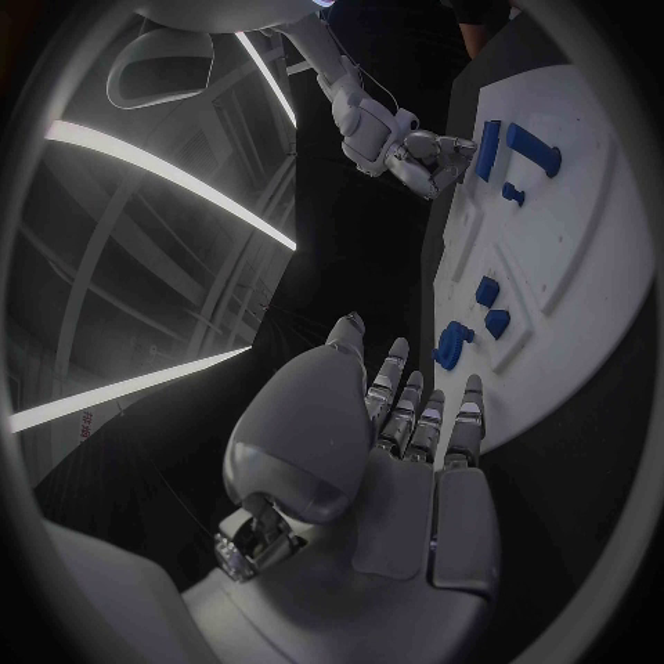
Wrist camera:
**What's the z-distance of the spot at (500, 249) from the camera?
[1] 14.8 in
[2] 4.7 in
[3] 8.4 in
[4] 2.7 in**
2

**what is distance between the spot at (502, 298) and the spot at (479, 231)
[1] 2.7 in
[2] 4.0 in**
2

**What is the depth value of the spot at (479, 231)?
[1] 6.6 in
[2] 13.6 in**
1

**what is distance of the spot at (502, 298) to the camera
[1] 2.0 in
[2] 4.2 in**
2

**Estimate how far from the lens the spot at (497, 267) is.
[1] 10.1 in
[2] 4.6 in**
2

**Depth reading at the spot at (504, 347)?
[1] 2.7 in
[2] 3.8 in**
2

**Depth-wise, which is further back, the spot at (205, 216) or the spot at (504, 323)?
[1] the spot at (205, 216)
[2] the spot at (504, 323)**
1

